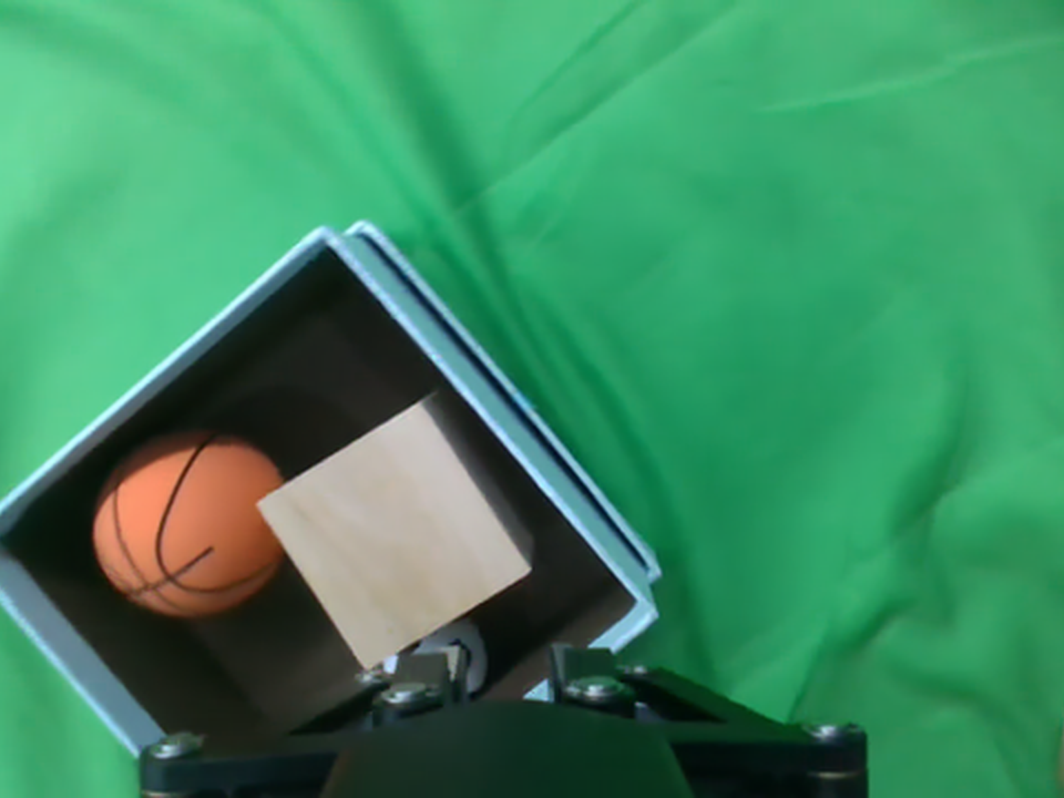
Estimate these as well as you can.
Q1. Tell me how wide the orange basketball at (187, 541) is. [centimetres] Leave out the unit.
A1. 5.2

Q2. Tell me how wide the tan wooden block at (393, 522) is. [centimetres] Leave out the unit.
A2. 6.2

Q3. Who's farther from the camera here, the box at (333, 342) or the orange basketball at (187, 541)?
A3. box

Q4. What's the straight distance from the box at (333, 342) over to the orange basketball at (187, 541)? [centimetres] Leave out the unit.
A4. 8.9

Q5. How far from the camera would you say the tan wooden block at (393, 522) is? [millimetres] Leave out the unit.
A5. 296

